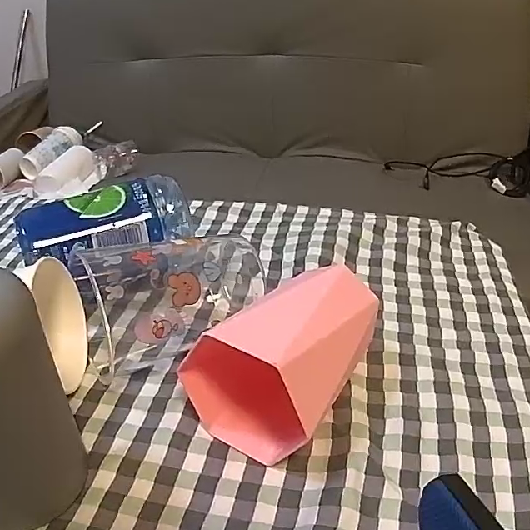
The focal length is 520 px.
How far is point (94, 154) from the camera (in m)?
1.037
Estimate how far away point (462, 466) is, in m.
0.217
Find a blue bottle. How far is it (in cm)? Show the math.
Position in the image: (136, 210)
Opposite edges: (17, 240), (186, 201)
Size in pixels = sqrt((186 - 17)^2 + (240 - 201)^2) = 173 px
Real size: about 10.7 cm
Distance from the camera = focal length * real size / size in pixels = 520 * 10.7 / 173 = 32.2 cm
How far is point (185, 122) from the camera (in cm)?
113.1
